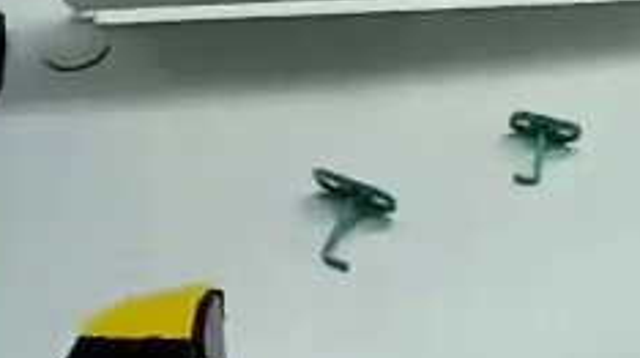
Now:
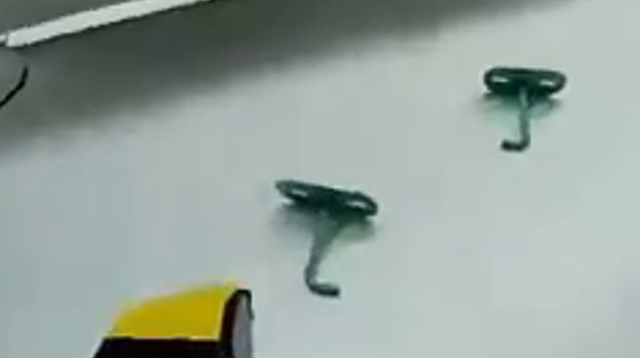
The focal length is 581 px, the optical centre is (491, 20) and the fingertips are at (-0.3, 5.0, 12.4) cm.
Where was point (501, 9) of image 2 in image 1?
[539, 64]
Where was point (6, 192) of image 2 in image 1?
[73, 141]
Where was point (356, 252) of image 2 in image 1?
[372, 241]
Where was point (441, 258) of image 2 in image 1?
[445, 260]
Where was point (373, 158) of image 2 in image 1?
[401, 166]
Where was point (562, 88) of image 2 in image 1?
[577, 138]
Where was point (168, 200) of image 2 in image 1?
[216, 172]
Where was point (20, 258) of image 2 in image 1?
[75, 195]
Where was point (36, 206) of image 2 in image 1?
[99, 156]
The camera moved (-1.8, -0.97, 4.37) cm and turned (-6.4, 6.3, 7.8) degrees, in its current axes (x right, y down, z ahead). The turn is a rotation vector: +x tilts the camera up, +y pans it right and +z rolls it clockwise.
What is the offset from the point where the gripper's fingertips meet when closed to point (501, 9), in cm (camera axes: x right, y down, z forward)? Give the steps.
Same point in image 1: (539, 64)
Lens distortion: small
With the camera's turn undone = (539, 64) rotated by (6.4, -6.3, -7.8) degrees = (476, -3)
Shift in x = 476 - 501 = -25 px
Pixels from centre = 476 - 491 = -15 px
Depth = (focal length * move right - pixels from centre * move ahead) / shift = (581 * (-1.8) - (-15) * 4.37) / (-25) = (-1045.8 - (-65.55)) / (-25) = -980.25 / (-25) = 39.2 cm
Right of the camera = (x - centre x) * depth / focal length = (501 - 491) * 39.2 / 581 = 0.7 cm
Down from the camera = (y - centre y) * depth / focal length = (9 - 20) * 39.2 / 581 = -0.7 cm
Offset = (right, down, depth) - fingertips = (0.7, -0.7, 39.2) - (-0.3, 5.0, 12.4) = (1.0, -5.7, 26.8) cm
Would closing now pinch that exact spot? no
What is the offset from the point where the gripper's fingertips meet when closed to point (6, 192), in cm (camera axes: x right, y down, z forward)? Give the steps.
Same point in image 1: (73, 141)
Lens distortion: too large to triangulate
Estimated depth ~ 20.0 cm
Right of the camera ~ -23.7 cm
Down from the camera ~ 8.4 cm
Offset = (right, down, depth) - fingertips = (-23.7, 8.4, 20.0) - (-0.3, 5.0, 12.4) = (-23.4, 3.4, 7.6) cm
Would closing now pinch that exact spot? no
